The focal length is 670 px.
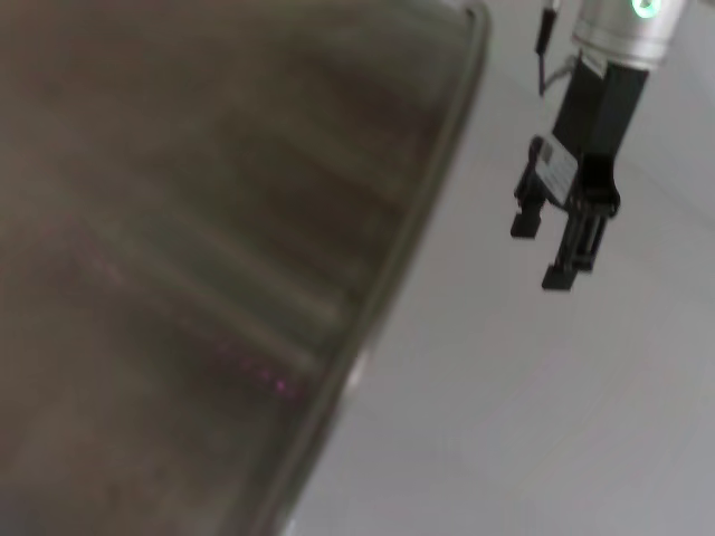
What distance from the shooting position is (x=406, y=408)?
415 millimetres

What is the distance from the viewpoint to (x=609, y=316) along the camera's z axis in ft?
1.35

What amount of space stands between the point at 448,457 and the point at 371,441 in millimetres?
48

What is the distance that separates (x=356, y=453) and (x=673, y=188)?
0.25m

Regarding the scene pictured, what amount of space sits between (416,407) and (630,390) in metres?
0.13

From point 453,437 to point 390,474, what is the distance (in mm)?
44

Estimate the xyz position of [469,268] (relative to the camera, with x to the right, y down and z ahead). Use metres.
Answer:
(0.065, -0.001, 0.422)

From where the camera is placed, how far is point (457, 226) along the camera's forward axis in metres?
0.43

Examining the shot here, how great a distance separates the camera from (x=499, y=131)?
43.4 centimetres

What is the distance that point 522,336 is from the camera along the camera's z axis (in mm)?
420

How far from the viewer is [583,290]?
41.2 centimetres

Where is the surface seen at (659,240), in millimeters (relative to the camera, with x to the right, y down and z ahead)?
(176, -17, 408)

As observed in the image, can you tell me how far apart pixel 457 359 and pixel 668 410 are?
127 mm

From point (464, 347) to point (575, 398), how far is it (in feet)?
0.24

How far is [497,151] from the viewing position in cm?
43.2

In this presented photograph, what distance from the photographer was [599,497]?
1.324ft

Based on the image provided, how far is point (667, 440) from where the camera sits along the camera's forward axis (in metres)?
0.41

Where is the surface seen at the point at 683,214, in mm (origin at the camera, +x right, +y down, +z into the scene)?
(193, -33, 414)
